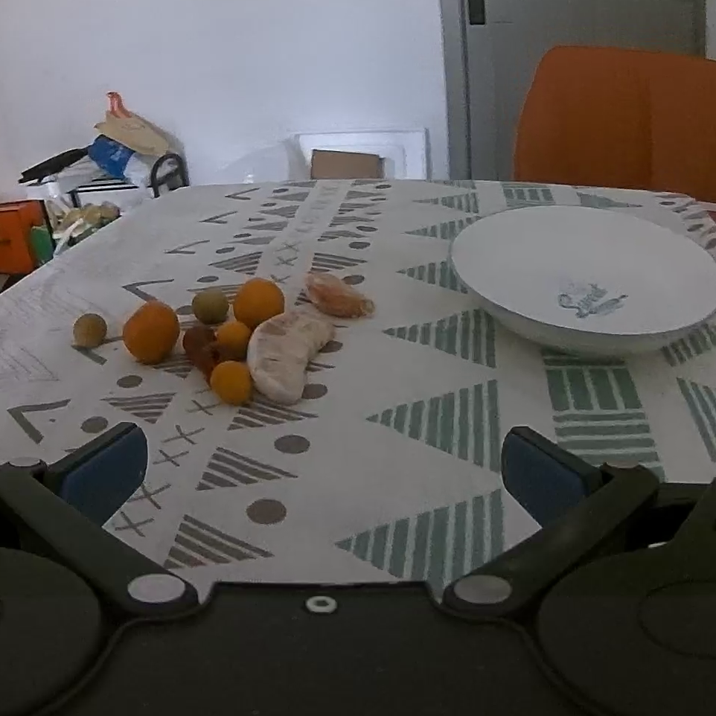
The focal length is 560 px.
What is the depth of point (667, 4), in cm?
132.1
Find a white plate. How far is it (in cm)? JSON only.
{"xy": [584, 279], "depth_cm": 39.6}
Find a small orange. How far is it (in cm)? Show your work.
Position in the image: (257, 299)
Edges: (234, 314), (279, 288)
Apparent span = sqrt((279 - 234)**2 + (314 - 288)**2) = 52 px
Physical span ~ 3.7 cm
Distance from the camera = focal length * physical span / apparent span = 560 * 3.7 / 52 = 39.8 cm
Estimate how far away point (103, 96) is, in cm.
204.8
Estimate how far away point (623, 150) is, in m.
0.768
